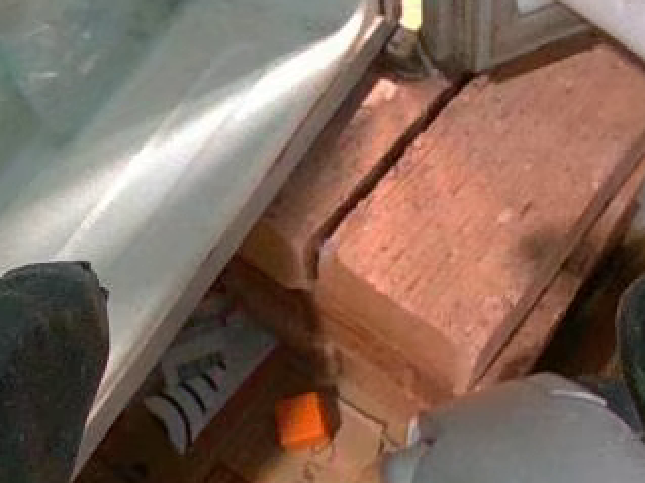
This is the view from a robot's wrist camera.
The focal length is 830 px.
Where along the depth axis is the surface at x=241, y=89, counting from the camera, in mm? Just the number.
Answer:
386
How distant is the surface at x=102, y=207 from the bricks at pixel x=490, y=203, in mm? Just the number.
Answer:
183
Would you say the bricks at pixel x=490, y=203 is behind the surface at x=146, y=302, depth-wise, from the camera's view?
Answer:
Yes
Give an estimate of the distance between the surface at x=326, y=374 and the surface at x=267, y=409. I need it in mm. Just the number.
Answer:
46
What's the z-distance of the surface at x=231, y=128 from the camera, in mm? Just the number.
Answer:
378
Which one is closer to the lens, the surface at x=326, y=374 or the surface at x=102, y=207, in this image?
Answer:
surface at x=102, y=207
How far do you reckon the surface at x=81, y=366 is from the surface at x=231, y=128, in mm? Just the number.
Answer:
293
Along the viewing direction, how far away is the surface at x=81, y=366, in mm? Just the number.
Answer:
93
